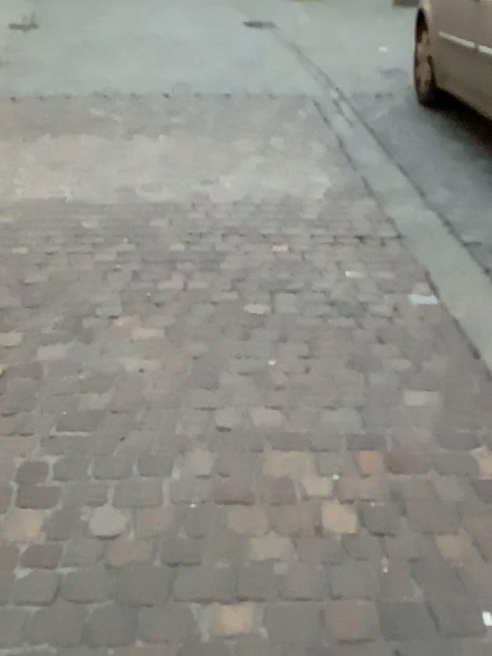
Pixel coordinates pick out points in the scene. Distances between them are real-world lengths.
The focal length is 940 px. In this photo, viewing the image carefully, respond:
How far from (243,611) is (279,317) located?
145cm

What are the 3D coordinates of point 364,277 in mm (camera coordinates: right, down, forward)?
(448, -193, 3545)

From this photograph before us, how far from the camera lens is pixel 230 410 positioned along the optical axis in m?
2.62

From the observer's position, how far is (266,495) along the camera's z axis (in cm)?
225

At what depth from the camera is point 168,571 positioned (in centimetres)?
199

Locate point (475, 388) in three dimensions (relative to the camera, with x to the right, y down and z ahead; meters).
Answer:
(0.68, 0.18, 2.80)

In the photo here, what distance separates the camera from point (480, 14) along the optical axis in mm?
4676

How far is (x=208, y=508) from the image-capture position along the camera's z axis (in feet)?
7.20

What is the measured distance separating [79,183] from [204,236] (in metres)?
1.02

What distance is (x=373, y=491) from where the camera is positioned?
90.1 inches

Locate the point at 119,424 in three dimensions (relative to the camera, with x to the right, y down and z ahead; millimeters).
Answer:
(-341, 258, 2539)

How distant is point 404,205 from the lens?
4369 mm

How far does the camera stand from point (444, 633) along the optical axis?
1859 millimetres

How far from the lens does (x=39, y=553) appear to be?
6.70 feet
